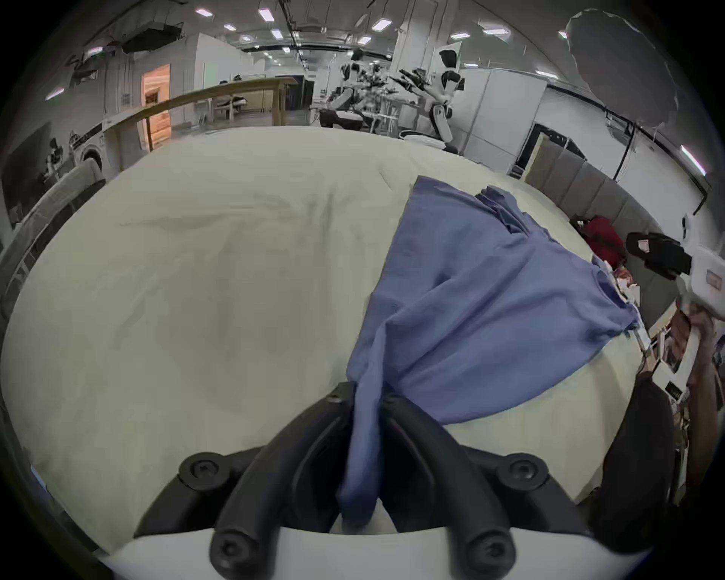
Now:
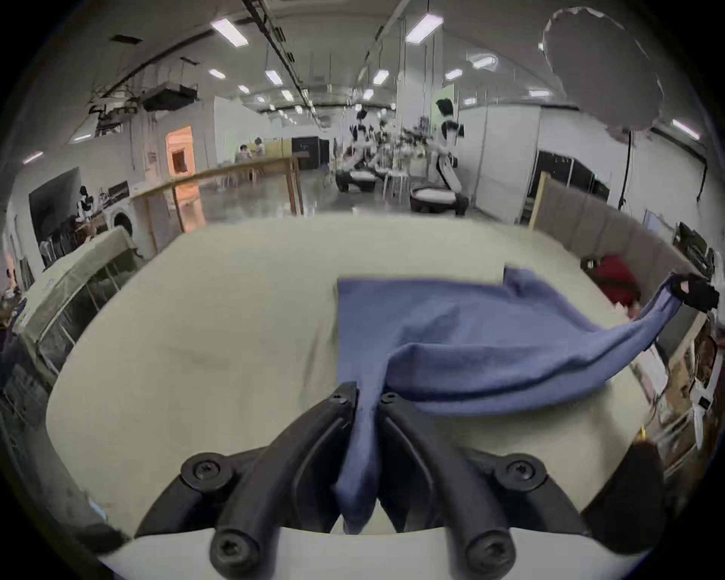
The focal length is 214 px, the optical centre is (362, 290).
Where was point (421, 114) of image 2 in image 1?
[419, 67]
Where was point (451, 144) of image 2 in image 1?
[448, 95]
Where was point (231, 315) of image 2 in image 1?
[216, 182]
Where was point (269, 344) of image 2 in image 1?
[270, 198]
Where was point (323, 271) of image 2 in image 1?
[329, 155]
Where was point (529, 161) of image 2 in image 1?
[524, 129]
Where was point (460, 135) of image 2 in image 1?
[459, 88]
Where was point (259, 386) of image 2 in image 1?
[255, 235]
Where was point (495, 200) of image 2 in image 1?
[483, 158]
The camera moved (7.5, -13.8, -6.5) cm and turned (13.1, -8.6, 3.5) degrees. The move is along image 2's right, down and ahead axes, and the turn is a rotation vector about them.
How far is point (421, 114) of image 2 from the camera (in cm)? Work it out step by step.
Same point in image 1: (419, 67)
Lens distortion: too large to triangulate
Depth by eye ≈ 409.2 cm
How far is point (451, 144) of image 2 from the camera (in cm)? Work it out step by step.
Same point in image 1: (448, 95)
Lens distortion: too large to triangulate
Depth by eye ≈ 184.8 cm
